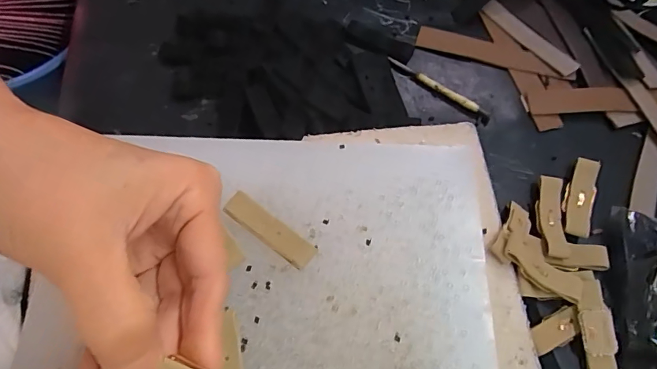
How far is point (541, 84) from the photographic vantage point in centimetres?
36.0

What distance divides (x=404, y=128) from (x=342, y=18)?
0.129m

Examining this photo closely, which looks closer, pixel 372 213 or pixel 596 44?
pixel 372 213

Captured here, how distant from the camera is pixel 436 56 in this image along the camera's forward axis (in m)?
0.370

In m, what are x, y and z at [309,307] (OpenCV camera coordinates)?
(-0.010, 0.069, 0.249)

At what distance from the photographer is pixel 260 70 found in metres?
0.338

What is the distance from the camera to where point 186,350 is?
15.1 cm

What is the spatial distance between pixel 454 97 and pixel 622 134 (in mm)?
132

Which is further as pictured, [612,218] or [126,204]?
[612,218]

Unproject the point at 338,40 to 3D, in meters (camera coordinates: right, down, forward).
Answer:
(0.008, -0.120, 0.370)

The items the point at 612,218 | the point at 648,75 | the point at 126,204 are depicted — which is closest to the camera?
the point at 126,204

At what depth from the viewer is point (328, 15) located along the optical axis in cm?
38.6

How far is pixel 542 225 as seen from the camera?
310mm

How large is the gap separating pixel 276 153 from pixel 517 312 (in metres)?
0.178

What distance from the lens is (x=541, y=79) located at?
1.185ft

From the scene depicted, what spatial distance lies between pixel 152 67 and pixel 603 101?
14.29 inches

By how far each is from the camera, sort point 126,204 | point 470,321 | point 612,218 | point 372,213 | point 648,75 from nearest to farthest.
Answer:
point 126,204 → point 470,321 → point 372,213 → point 612,218 → point 648,75

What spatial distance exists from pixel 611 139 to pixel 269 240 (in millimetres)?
274

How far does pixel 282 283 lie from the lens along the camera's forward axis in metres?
0.252

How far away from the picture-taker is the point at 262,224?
0.261 meters

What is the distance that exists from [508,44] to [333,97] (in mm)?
163

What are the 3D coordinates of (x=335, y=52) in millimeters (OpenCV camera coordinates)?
(6, -108, 364)
